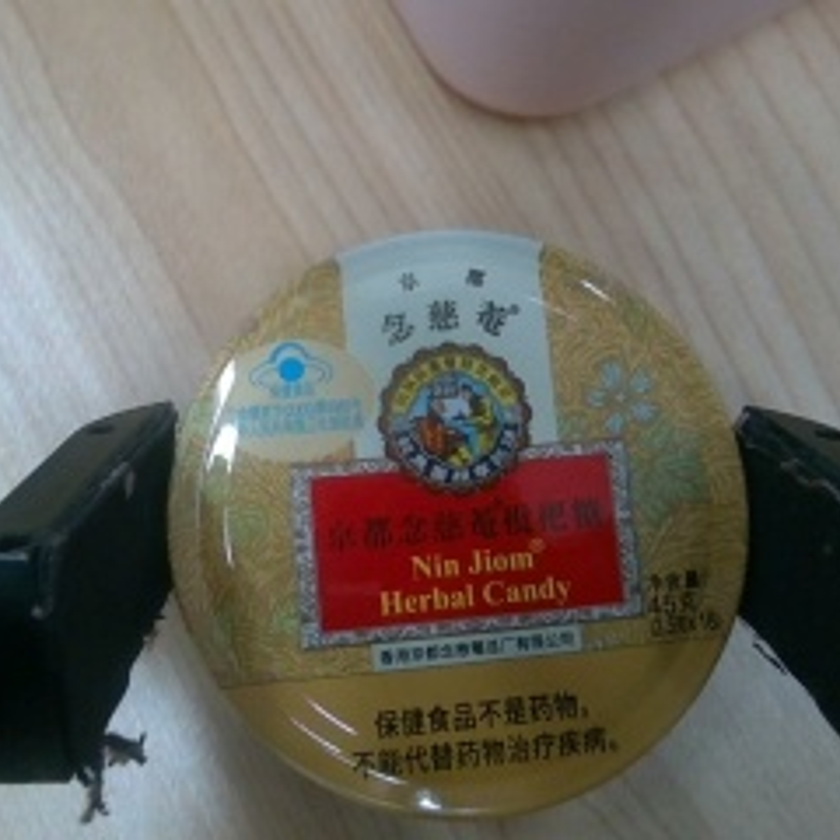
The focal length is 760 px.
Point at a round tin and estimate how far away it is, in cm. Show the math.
Position in the image: (460, 505)
Edge pixels: (173, 523), (743, 523)
Size in the image = 743 - 173 = 570 px
Real size ~ 6.1 cm
Depth = focal length * real size / size in the image = 760 * 6.1 / 570 = 8.1 cm
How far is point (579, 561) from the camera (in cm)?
8.0
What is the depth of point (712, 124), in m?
0.12
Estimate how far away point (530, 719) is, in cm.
7.9
